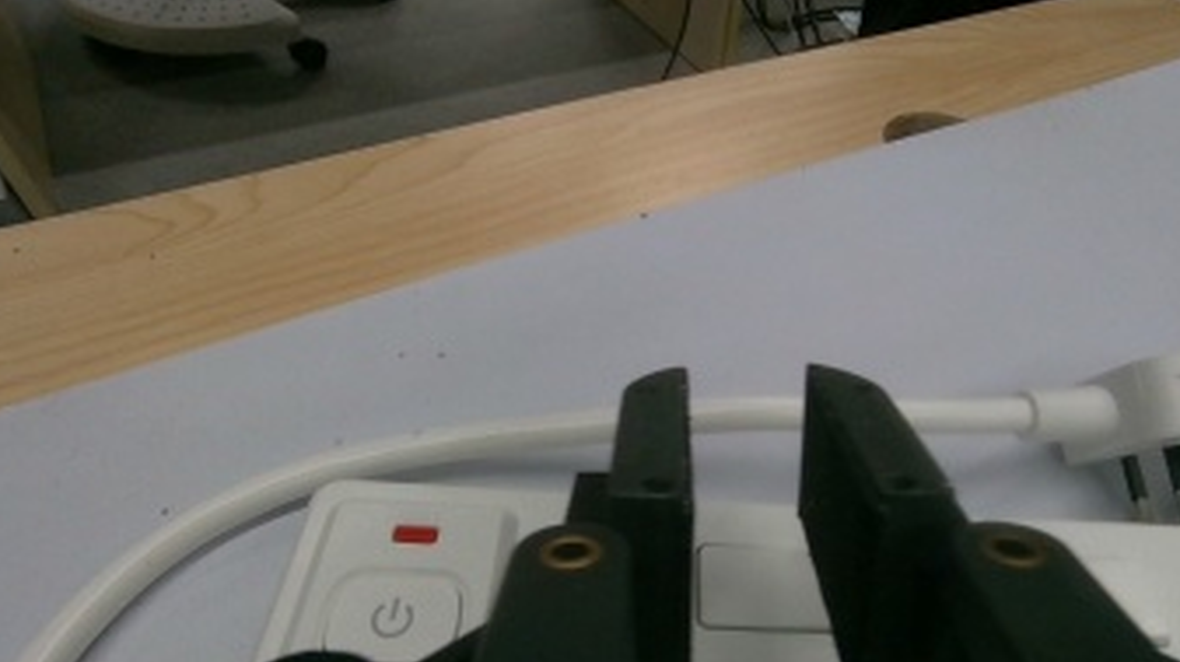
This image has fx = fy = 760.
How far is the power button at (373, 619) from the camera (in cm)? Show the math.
True size ≈ 1.8 cm
Edge pixels: (327, 619), (456, 619)
Size in pixels = 456 - 327 = 129 px
Depth = focal length * true size / size in pixels = 760 * 1.8 / 129 = 10.6 cm
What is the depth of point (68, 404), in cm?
15.7
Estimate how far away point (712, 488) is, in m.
0.157
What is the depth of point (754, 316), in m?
0.192
